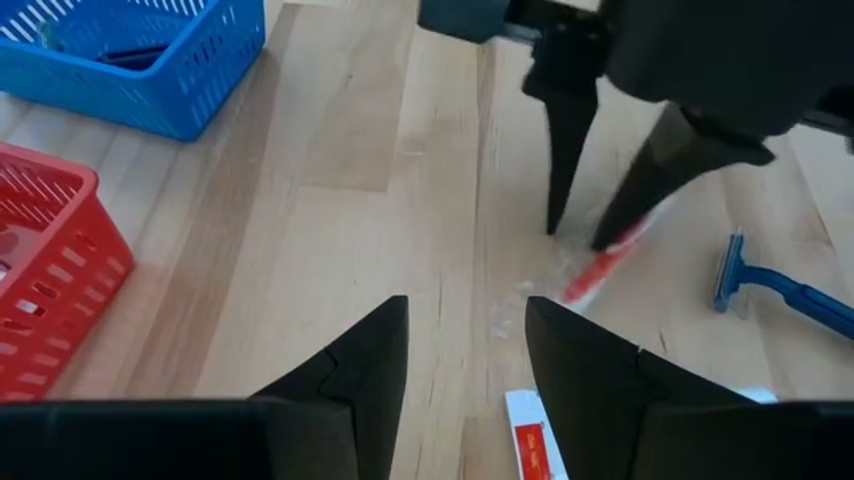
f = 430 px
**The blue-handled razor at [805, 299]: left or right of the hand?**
right

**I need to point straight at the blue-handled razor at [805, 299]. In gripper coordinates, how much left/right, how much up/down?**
right 0.156 m, down 0.032 m

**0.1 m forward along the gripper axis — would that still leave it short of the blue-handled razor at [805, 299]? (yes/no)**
no

